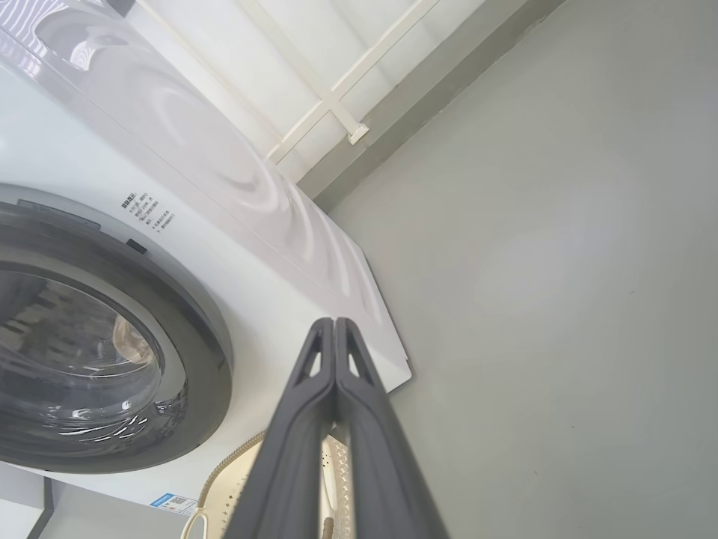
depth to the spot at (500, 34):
44.5 inches
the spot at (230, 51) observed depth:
48.1 inches
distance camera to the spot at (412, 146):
46.9 inches
